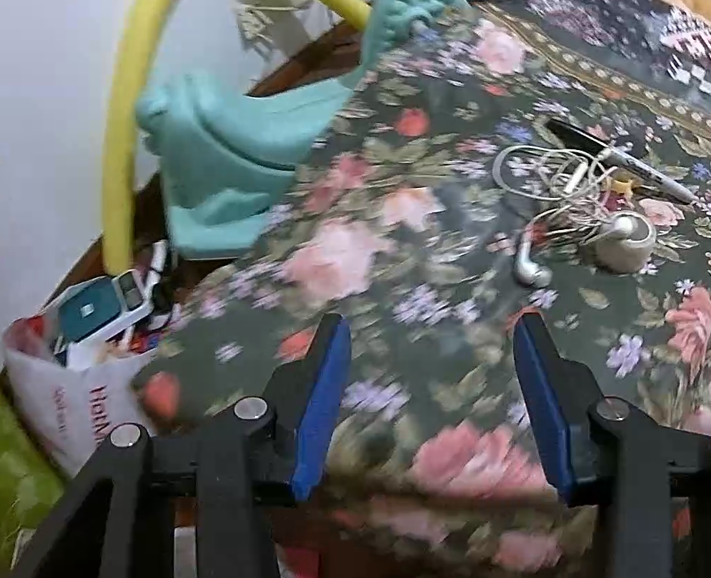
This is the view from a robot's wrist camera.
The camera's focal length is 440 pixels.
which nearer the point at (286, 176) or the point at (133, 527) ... the point at (133, 527)
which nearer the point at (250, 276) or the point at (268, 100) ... the point at (250, 276)
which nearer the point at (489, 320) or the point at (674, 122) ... the point at (489, 320)
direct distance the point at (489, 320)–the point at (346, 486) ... 13 cm
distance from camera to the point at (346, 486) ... 23 cm
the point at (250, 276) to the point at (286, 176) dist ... 49 cm
